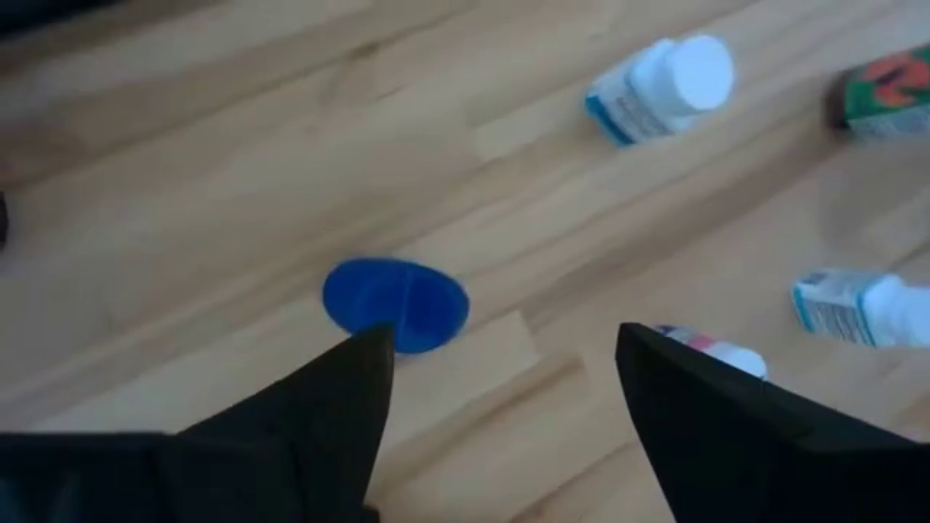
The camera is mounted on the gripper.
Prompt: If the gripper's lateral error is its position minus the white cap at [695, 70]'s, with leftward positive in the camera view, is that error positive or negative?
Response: Positive

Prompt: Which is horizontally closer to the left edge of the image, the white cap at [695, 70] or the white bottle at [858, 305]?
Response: The white cap

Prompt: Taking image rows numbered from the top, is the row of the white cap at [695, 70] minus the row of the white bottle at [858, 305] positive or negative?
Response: Negative

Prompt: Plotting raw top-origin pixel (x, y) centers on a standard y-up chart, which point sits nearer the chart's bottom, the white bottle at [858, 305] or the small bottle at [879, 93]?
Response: The small bottle

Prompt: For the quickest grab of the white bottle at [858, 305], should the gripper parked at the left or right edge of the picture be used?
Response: Right

